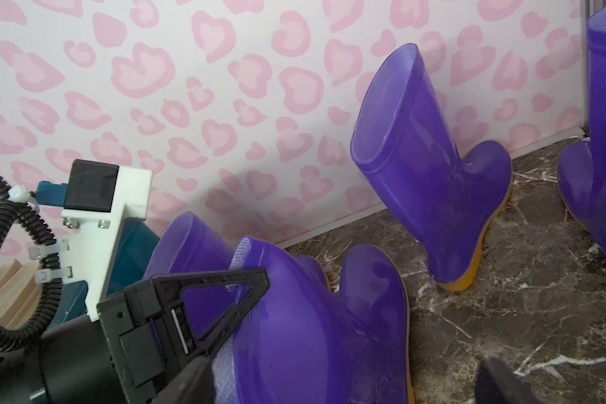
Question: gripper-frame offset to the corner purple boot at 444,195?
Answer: right 4.7in / down 4.6in / forward 11.9in

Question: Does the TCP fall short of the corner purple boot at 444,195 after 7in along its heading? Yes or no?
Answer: yes

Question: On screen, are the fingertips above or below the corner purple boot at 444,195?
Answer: below

